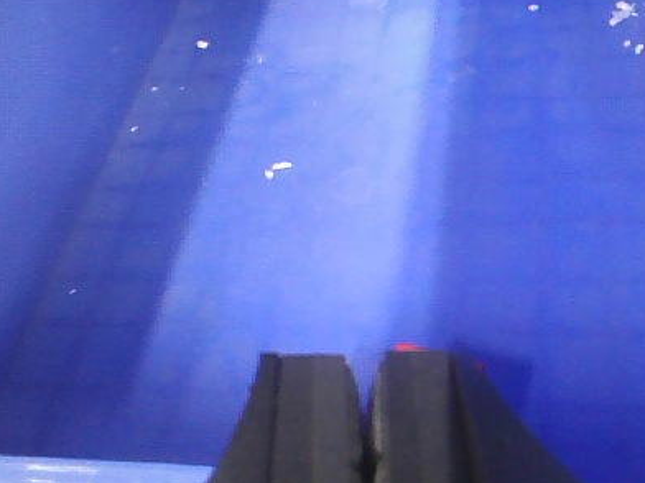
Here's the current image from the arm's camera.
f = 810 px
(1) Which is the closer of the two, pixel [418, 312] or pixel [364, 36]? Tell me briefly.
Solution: I'd say pixel [418, 312].
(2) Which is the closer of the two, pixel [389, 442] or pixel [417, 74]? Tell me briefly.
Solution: I'd say pixel [389, 442].
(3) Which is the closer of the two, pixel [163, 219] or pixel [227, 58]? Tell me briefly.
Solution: I'd say pixel [163, 219].
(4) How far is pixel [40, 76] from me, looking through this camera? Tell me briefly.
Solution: That's 43.3 cm.
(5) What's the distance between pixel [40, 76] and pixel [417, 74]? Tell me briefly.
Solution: Roughly 21.0 cm in a straight line.
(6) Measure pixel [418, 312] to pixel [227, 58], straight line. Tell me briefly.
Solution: About 24.2 cm.
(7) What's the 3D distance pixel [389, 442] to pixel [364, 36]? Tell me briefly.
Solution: Roughly 44.7 cm in a straight line.
